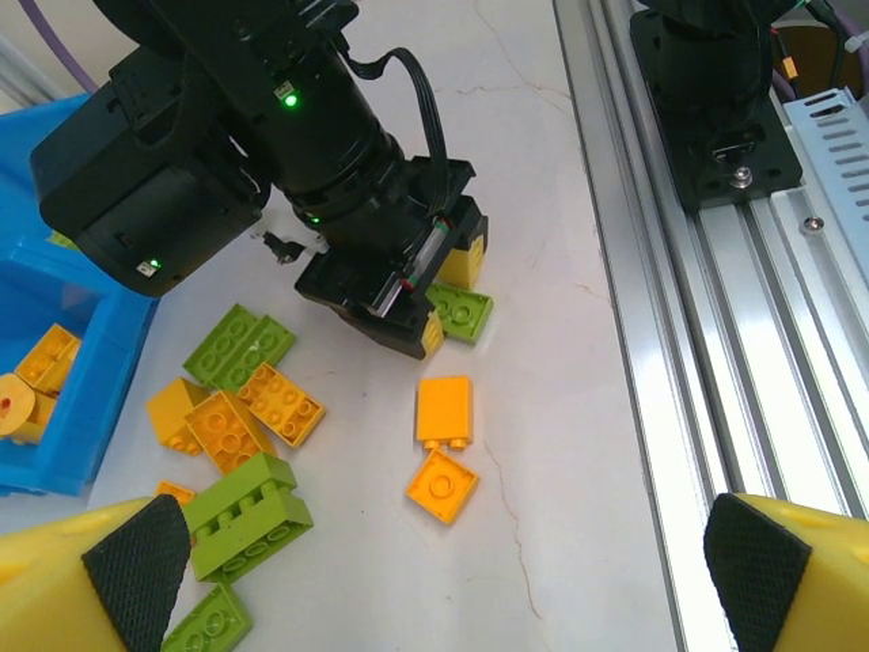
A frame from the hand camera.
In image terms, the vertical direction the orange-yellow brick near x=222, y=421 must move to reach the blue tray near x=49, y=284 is up.
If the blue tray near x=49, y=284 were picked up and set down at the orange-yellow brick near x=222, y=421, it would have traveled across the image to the right.
